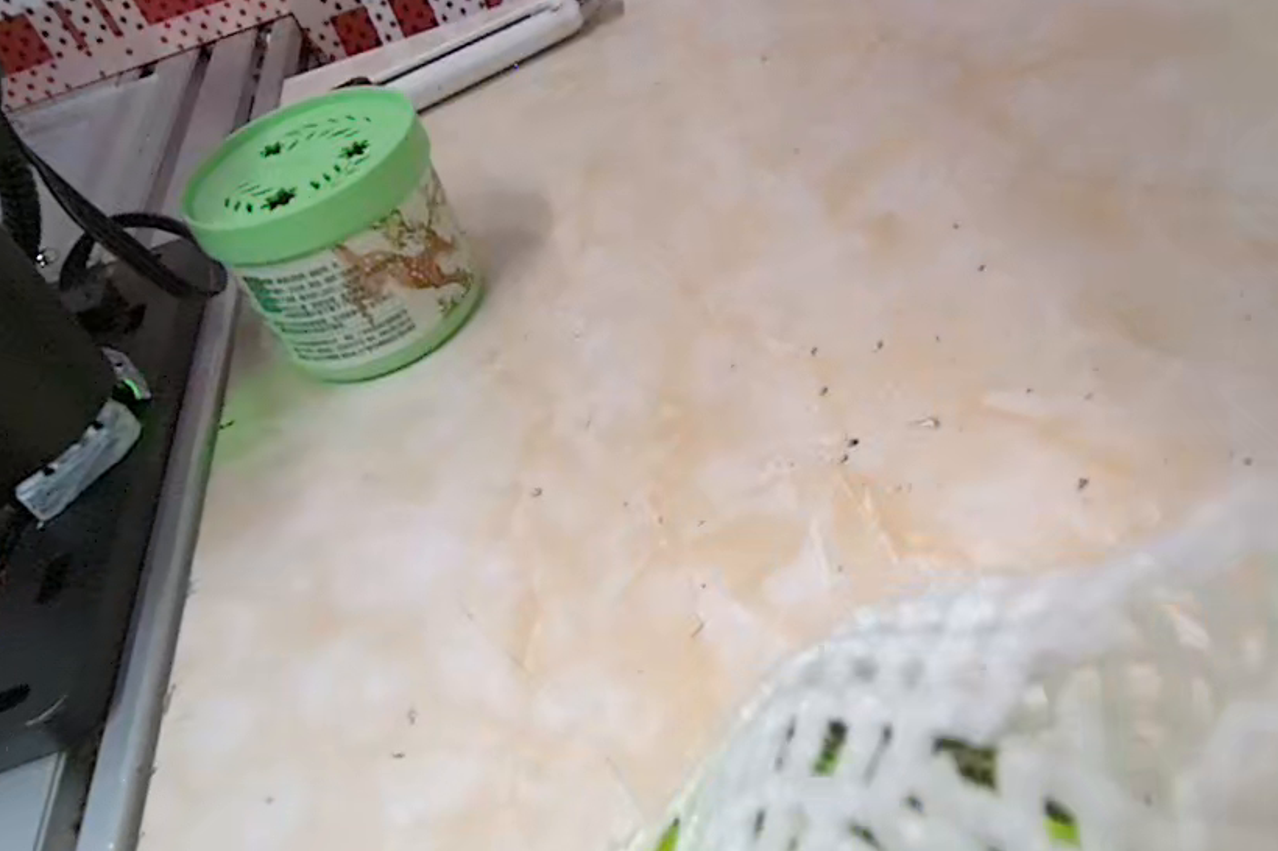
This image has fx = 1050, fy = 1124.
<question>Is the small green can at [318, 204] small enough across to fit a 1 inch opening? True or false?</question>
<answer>false</answer>
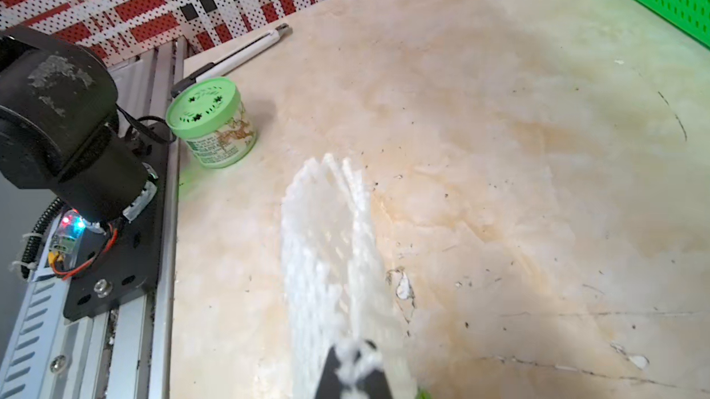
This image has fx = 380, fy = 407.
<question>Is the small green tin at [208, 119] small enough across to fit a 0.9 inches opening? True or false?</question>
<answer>false</answer>
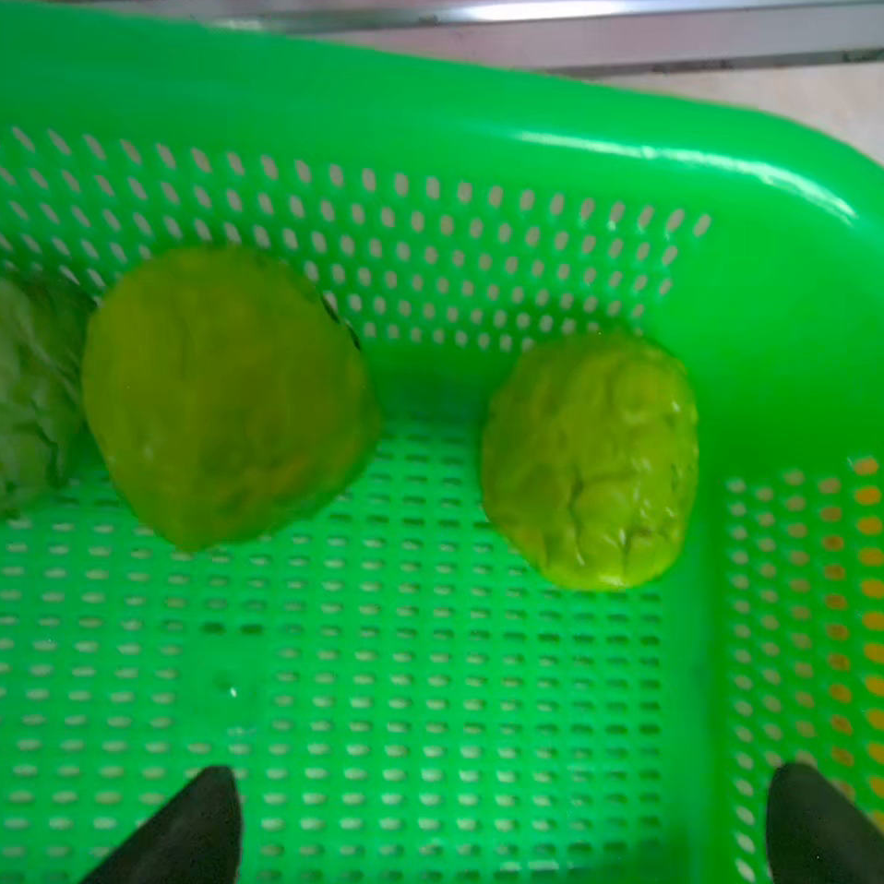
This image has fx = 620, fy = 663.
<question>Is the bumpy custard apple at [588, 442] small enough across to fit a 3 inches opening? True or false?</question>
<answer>true</answer>
